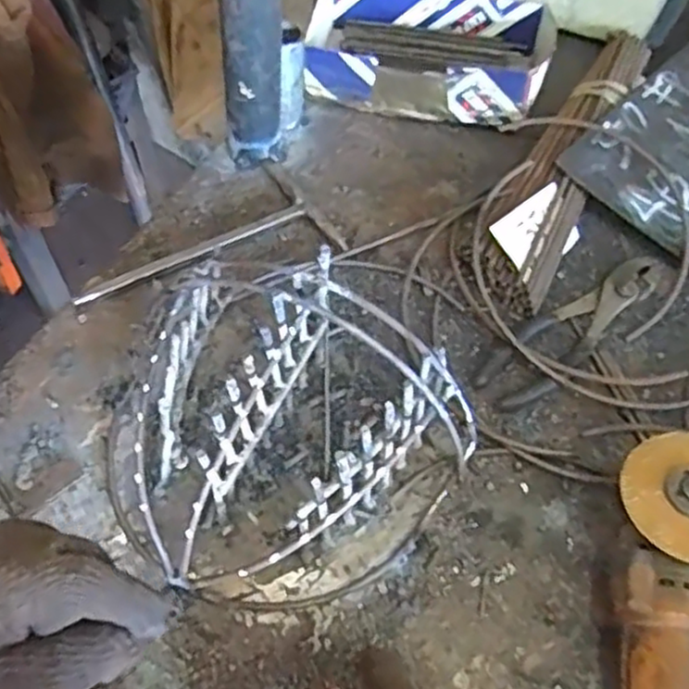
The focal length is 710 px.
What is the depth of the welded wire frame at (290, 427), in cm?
46.5
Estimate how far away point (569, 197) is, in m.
0.645
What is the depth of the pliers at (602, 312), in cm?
56.8
